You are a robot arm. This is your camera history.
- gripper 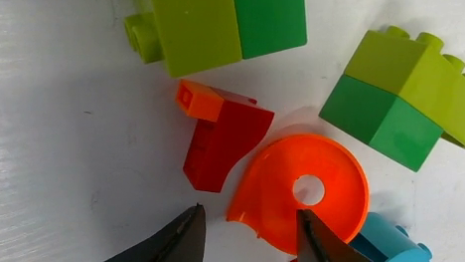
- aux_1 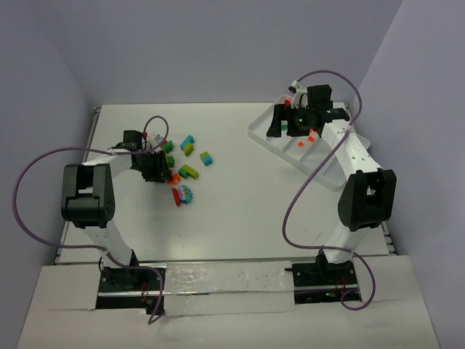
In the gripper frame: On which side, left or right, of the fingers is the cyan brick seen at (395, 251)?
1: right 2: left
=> 1
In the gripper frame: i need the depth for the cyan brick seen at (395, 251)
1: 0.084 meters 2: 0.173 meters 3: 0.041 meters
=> 2
